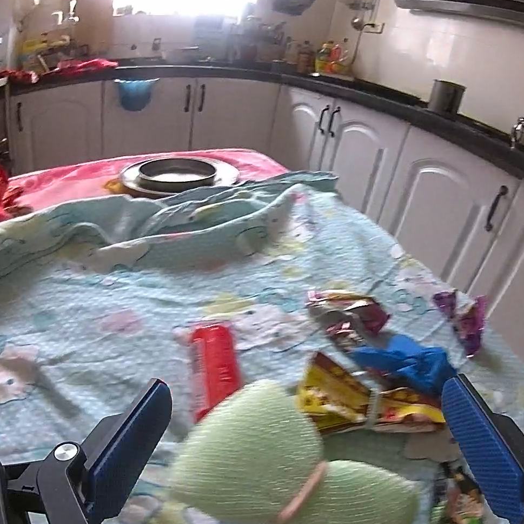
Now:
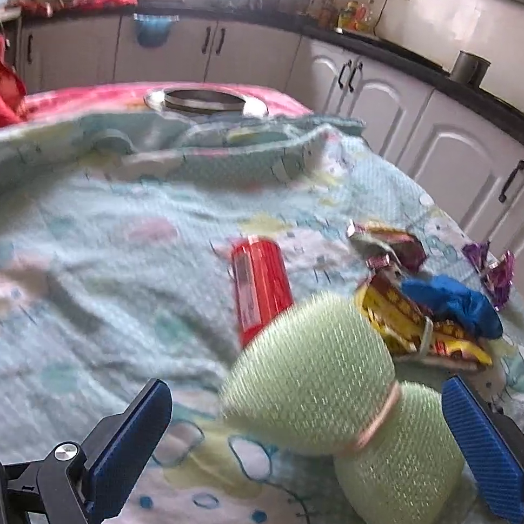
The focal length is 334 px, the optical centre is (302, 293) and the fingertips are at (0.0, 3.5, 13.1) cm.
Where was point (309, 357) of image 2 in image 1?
[234, 444]
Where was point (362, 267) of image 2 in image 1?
[320, 337]
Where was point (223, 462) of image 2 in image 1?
out of view
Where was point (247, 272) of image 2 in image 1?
[199, 359]
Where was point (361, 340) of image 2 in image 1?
[285, 427]
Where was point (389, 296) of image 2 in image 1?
[334, 371]
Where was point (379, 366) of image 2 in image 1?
[302, 449]
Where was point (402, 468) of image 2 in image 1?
out of view
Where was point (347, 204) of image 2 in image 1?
[309, 270]
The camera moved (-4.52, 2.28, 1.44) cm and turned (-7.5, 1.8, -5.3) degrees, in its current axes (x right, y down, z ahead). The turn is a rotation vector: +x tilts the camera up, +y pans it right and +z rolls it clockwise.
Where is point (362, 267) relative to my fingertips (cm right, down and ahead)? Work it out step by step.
Same point in image 1: (320, 337)
Lens distortion: small
With the camera's turn undone = (320, 337) rotated by (7.5, -1.8, 5.3) degrees = (307, 294)
Parallax in x = 307 − 362 = -55 px
Pixels from centre = 307 − 302 = 5 px
Depth = (focal length × move right − pixels from centre × move ahead) ÷ parallax = (334 × (-4.52) − 5 × 1.44) ÷ (-55) = (-1509.68 − 7.2) ÷ (-55) = -1516.88 ÷ (-55) = 27.6 cm
Right of the camera = (x − centre x) × depth ÷ focal length = (362 − 302) × 27.6 ÷ 334 = 5.0 cm
Down from the camera = (y − centre y) × depth ÷ focal length = (267 − 293) × 27.6 ÷ 334 = -2.1 cm
From the fingertips = (right, down, depth) − fingertips = (5.0, -2.1, 27.6) − (0.0, 3.5, 13.1) = (5.0, -5.6, 14.5) cm
Between the fingers? no
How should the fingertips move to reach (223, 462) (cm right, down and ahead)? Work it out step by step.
Same point in image 1: out of view, so can't triangulate
Depth ≈ 13.7 cm
Right of the camera ≈ -3.6 cm
Down from the camera ≈ 7.8 cm
From the fingertips = (right, down, depth) − fingertips = (-3.6, 7.8, 13.7) − (0.0, 3.5, 13.1) = (-3.6, 4.3, 0.6) cm
Between the fingers? no
